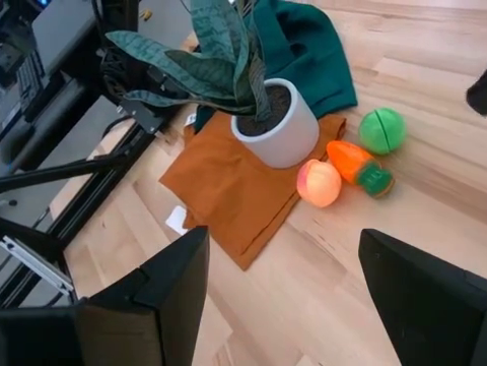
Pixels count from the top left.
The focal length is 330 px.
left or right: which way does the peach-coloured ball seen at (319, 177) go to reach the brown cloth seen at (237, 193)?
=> left
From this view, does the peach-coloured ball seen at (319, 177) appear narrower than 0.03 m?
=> no
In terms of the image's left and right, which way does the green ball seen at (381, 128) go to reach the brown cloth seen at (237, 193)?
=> left
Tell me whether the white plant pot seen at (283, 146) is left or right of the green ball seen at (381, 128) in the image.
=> left
